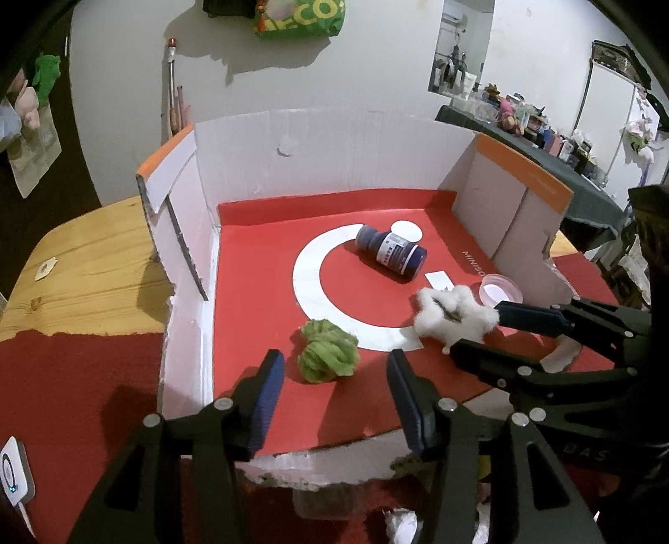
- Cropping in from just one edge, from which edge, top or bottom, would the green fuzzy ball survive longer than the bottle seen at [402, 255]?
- Top.
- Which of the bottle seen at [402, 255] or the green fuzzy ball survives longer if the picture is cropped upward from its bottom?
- The bottle.
